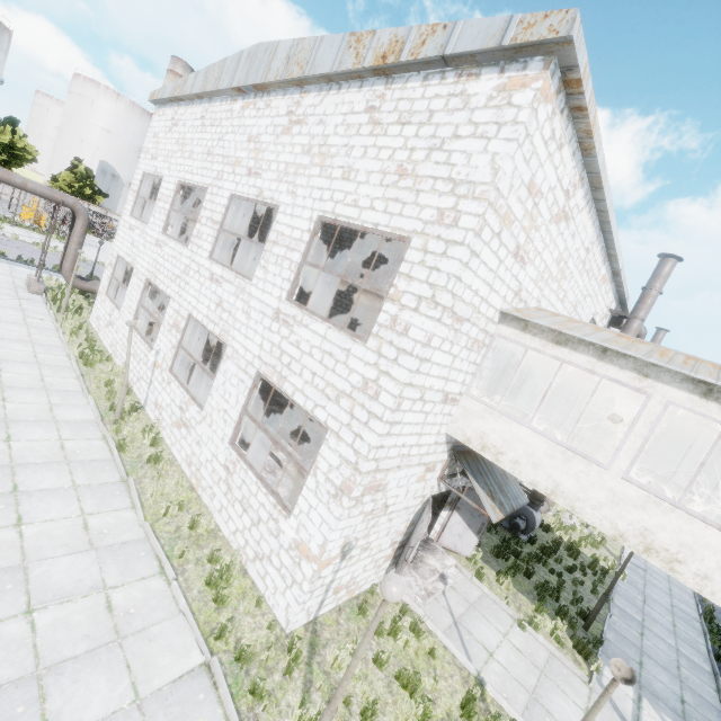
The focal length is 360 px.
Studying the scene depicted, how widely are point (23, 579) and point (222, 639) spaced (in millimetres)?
3477

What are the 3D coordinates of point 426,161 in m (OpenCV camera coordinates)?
(1.21, -3.66, 6.64)

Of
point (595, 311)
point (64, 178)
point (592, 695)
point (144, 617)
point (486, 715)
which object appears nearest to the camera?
point (144, 617)

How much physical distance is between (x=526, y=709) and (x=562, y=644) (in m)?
3.08

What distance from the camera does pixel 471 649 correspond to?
28.3 feet

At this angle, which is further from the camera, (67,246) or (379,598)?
(67,246)

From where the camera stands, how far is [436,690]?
720cm

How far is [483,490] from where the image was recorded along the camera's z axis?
8.86 m

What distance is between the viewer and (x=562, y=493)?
6.77 meters

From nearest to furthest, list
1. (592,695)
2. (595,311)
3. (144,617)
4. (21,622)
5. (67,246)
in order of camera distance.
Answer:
(21,622)
(144,617)
(592,695)
(595,311)
(67,246)

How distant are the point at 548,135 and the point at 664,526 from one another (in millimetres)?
6791

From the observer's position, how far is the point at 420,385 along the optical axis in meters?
6.72

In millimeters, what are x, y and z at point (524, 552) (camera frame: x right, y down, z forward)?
(6540, 7663, 14383)

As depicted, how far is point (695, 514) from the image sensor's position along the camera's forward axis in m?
5.64

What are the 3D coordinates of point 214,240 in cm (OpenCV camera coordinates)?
(-462, -380, 1142)

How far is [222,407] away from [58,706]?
5.92 meters

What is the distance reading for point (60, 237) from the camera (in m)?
36.8

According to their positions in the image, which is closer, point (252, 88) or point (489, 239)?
point (489, 239)

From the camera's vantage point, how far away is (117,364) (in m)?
15.1

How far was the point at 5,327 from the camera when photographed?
14141 mm

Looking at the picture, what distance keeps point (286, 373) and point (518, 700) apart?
28.7ft

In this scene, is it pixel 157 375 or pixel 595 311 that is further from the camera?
pixel 595 311

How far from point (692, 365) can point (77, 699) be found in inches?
426
